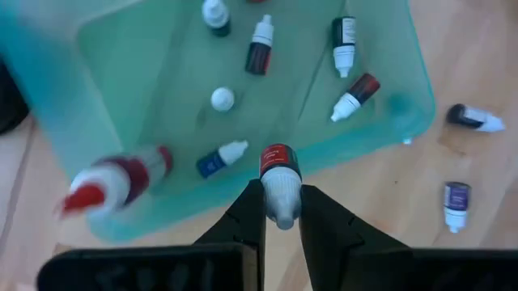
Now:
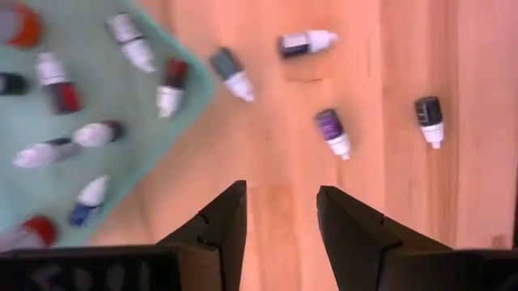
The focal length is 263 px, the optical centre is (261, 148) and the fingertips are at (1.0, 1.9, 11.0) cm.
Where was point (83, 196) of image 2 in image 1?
[223, 152]
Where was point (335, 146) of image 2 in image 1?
[451, 216]
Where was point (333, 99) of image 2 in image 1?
[466, 176]
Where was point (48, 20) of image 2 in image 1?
out of view
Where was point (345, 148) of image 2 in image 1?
[460, 223]
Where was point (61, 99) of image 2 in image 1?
[257, 59]
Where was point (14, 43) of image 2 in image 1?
out of view
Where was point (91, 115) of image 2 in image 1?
[264, 84]
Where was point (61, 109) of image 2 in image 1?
[251, 67]
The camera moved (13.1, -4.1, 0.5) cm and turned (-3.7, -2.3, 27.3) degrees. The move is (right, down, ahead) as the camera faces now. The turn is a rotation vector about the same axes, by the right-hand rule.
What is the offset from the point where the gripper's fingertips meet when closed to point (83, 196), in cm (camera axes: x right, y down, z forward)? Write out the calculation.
In image 1: (223, 152)
Lens distortion: small
Corrected for the turn = (223, 152) rotated by (3.7, 2.3, -27.3) degrees = (235, 150)
Disparity in x = 235 - 83 = 152 px
Pixels from centre = 235 - 261 = -26 px
Depth = (focal length · move right - pixels from centre · move ahead) / disparity = (263 · 13.1 - (-26) · 0.5) / 152 = (3445.3 - (-13)) / 152 = 3458.3 / 152 = 22.8 cm
Right of the camera ≈ -15.6 cm
Down from the camera ≈ 4.3 cm
From the fingertips = (right, down, depth) - fingertips = (-15.6, 4.3, 22.8) - (1.0, 1.9, 11.0) = (-16.6, 2.4, 11.8) cm
Between the fingers? no
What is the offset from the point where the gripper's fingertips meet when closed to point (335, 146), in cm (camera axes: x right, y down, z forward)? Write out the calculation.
In image 1: (451, 216)
Lens distortion: small
Corrected for the turn = (451, 216) rotated by (3.7, 2.3, -27.3) degrees = (473, 101)
Disparity in x = 473 - 335 = 138 px
Pixels from centre = 473 - 261 = 212 px
Depth = (focal length · move right - pixels from centre · move ahead) / disparity = (263 · 13.1 - 212 · 0.5) / 138 = (3445.3 - 106) / 138 = 3339.3 / 138 = 24.2 cm
Right of the camera = (x - centre x) · depth / focal length = (335 - 261) · 24.2 / 263 = 6.8 cm
Down from the camera = (y - centre y) · depth / focal length = (146 - 148) · 24.2 / 263 = -0.2 cm
From the fingertips = (right, down, depth) - fingertips = (6.8, -0.2, 24.2) - (1.0, 1.9, 11.0) = (5.8, -2.1, 13.2) cm
Between the fingers? no
